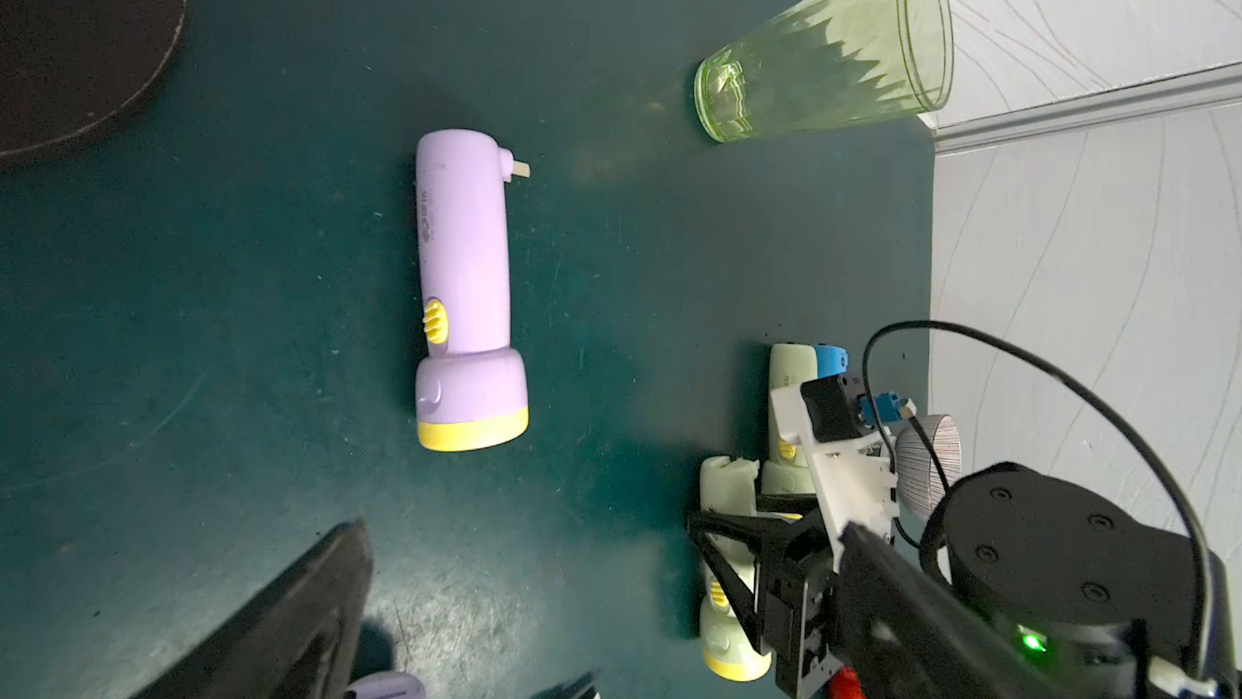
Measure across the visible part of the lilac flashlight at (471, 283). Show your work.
Physical size ≈ 12.0 cm
Opposite edges: (471, 449), (472, 131)
Size in pixels = √((472 - 471)² + (449 - 131)²) = 318 px
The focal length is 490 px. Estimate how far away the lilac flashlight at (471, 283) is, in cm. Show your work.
Depth = focal length × physical size / size in pixels = 490 × 12.0 / 318 = 18.5 cm
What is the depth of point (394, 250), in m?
0.21
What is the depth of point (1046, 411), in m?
0.62
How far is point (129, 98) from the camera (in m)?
0.14
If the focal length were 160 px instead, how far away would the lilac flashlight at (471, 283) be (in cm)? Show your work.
Depth = focal length × physical size / size in pixels = 160 × 12.0 / 318 = 6.0 cm
